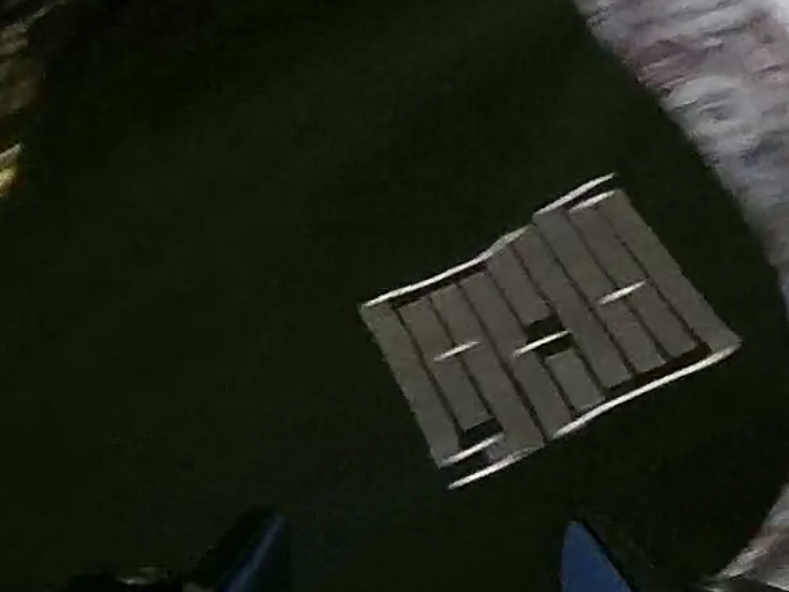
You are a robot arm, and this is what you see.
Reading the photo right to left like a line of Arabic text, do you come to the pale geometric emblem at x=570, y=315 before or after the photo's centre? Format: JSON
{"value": "before"}
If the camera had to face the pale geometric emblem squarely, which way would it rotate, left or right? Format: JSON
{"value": "right"}
